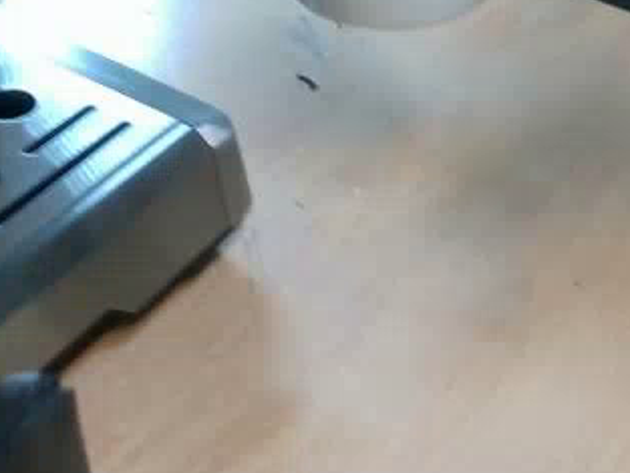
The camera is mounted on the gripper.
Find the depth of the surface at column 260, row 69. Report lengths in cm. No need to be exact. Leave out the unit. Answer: 57
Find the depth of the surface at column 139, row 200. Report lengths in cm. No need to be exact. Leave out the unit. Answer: 42
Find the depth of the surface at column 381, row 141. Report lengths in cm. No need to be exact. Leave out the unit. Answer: 54
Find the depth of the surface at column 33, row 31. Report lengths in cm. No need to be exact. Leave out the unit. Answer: 48
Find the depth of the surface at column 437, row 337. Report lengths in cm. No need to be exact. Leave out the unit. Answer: 45
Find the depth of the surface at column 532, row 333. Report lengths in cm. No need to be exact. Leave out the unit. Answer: 45
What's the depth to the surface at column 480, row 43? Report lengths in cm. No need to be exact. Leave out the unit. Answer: 60
